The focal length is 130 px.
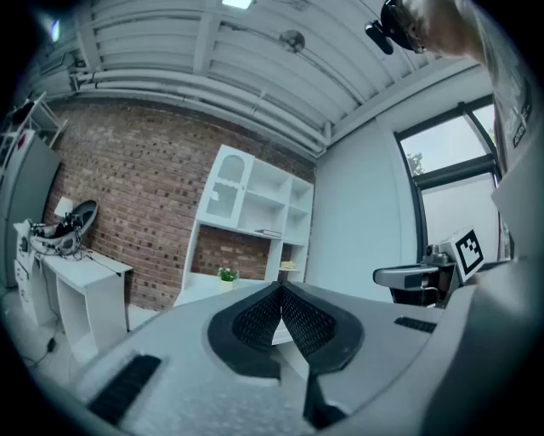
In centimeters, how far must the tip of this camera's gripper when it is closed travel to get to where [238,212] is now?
87.8

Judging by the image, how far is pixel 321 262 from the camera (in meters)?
1.396

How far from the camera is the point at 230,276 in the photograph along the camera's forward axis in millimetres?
985

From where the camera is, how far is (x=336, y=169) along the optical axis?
1525 millimetres

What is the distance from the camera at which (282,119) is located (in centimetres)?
133.7

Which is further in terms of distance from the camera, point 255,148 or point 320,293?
point 255,148

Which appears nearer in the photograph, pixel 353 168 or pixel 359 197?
pixel 359 197

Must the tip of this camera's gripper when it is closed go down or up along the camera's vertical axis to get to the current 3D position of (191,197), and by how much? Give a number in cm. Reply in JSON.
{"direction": "up", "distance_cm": 24.0}

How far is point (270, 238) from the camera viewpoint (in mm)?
1084

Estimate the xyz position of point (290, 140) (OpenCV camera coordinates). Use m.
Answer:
(0.193, -1.006, 1.503)

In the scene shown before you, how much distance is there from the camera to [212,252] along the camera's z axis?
1.090 m

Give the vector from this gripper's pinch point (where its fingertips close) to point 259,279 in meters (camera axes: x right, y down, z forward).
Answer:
(-0.171, 0.588, 1.146)

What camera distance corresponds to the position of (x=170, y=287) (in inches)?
34.09

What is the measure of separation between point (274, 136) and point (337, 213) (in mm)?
1274

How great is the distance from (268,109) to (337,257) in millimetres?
1716

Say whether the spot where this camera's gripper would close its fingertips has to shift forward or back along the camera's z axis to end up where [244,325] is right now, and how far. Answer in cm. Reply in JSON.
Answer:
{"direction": "back", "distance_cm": 4.8}

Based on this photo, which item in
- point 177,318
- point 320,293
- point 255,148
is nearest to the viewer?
point 177,318

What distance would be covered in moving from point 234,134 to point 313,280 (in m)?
1.996

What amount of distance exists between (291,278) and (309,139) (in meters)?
1.695

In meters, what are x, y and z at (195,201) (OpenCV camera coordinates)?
(-0.746, -0.155, 1.077)

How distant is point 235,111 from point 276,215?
4.235ft

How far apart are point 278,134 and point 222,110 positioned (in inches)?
28.78

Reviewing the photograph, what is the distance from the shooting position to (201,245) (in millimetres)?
1051

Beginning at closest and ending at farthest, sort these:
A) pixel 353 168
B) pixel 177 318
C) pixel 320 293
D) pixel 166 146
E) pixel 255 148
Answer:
pixel 177 318 < pixel 320 293 < pixel 166 146 < pixel 353 168 < pixel 255 148

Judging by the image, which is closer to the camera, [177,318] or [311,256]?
[177,318]

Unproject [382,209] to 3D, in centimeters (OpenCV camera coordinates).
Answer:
(94.8, -7.3, 94.9)

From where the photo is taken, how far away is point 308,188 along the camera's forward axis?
1.388 metres
